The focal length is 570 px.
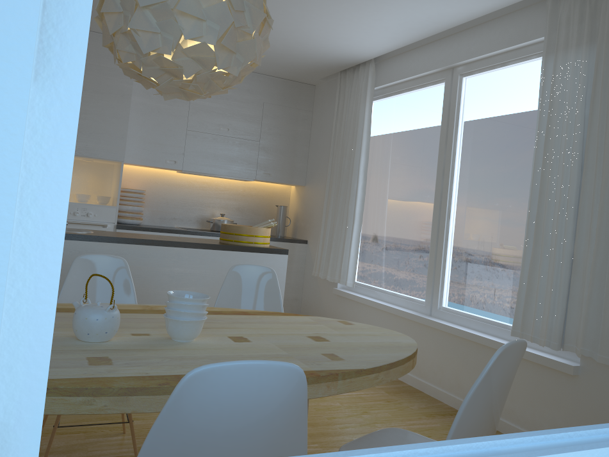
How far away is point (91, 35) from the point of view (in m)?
5.15

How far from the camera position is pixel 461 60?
163 inches

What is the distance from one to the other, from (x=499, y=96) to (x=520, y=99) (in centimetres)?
20

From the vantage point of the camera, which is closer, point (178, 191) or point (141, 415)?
point (141, 415)

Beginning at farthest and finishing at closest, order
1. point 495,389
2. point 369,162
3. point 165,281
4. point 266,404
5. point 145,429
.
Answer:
point 369,162, point 165,281, point 145,429, point 495,389, point 266,404

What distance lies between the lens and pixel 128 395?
1.46m

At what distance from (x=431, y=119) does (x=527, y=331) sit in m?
1.97

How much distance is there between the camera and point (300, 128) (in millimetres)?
6327

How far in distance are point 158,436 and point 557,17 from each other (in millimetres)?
3306

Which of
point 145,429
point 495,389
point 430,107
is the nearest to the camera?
point 495,389

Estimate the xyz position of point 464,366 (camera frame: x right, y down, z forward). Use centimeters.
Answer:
(109, 93, 389)

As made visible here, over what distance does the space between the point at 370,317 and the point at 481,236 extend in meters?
1.42

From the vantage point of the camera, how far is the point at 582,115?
121 inches

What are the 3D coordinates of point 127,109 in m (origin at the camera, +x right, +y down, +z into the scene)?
(-1.68, -1.12, 5.33)

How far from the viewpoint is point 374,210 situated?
523 cm

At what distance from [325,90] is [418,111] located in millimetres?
1667

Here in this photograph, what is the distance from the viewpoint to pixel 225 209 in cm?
641

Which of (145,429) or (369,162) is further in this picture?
(369,162)

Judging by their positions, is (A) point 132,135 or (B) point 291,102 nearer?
(A) point 132,135

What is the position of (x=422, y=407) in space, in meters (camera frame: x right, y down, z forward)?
(0.80, 1.20, 3.89)

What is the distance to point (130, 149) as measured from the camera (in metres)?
5.56

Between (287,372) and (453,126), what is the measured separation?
3470 mm

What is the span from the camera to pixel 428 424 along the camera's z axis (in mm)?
3566
